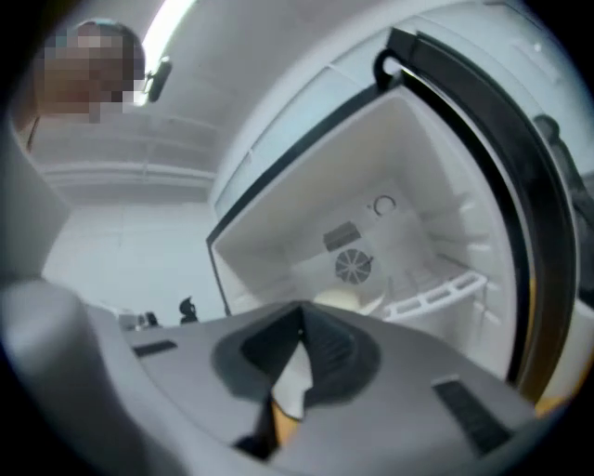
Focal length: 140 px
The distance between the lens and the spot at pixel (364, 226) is 11.3 inches.
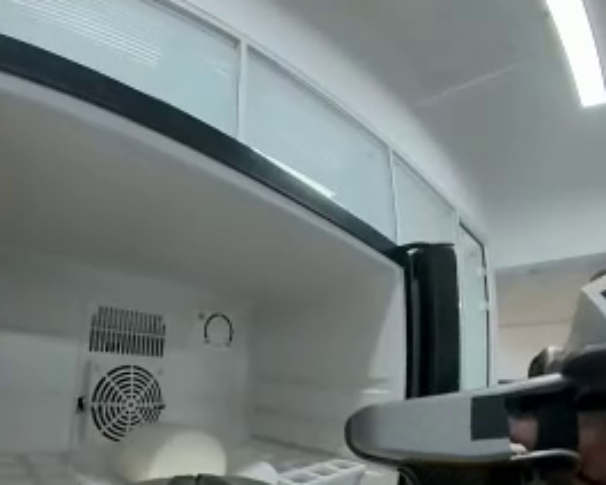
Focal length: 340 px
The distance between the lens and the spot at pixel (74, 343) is 10.1 inches.
